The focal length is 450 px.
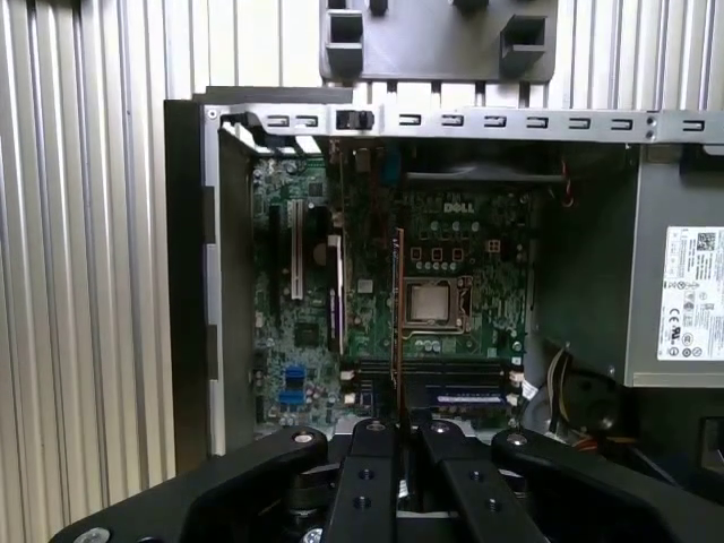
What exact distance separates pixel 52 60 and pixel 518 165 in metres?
0.414

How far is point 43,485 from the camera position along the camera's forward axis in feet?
1.437

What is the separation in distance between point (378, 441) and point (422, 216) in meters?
0.298

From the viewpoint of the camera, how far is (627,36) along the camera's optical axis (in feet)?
1.278

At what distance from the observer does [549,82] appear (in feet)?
1.291

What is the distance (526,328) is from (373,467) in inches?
13.64

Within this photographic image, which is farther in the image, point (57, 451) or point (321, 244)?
point (57, 451)

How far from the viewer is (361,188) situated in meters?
0.391

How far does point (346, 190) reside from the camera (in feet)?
1.278

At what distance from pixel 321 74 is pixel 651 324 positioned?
0.318m

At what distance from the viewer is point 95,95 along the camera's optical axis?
0.398m

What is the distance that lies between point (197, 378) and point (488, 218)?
0.270 metres

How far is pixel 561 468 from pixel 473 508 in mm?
31

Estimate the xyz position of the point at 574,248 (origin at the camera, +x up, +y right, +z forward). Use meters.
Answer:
(0.021, 0.156, 0.329)

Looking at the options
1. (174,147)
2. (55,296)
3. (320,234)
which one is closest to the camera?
(174,147)

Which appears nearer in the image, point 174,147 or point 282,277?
point 174,147

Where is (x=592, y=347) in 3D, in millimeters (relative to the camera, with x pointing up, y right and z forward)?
(-48, 155, 300)

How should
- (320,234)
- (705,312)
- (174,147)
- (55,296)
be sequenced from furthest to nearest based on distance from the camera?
1. (55,296)
2. (320,234)
3. (705,312)
4. (174,147)

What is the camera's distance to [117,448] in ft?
1.415

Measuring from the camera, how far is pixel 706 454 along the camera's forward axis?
26.7 cm

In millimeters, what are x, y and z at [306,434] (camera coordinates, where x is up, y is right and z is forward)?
(-42, -15, 117)

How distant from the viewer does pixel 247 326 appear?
0.382m

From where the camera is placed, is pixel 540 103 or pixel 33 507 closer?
pixel 540 103
